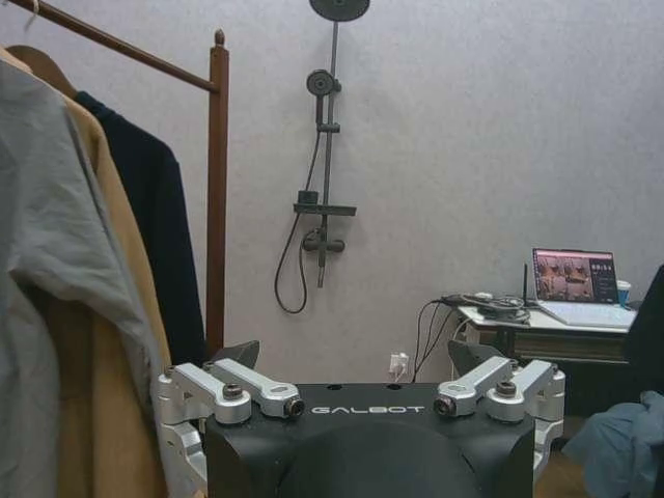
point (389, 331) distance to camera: 168 centimeters
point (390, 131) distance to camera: 160 centimeters
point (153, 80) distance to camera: 159 centimeters
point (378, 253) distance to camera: 165 centimeters
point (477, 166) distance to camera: 161 centimeters
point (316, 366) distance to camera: 171 centimeters
